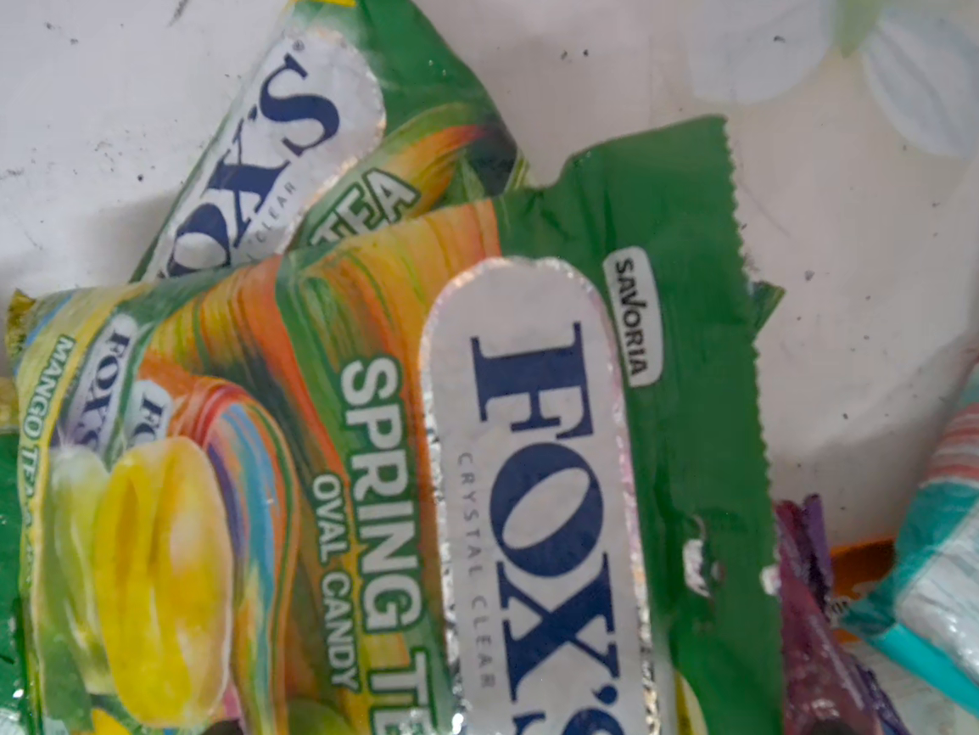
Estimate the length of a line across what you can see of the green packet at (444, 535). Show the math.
Real size ≈ 15.0 cm
Opposite edges: (22, 569), (769, 509)
Apparent size = √((769 − 22)² + (569 − 509)²) = 749 px
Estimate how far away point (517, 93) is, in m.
0.157
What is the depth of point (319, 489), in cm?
10.3
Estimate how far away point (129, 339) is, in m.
0.114
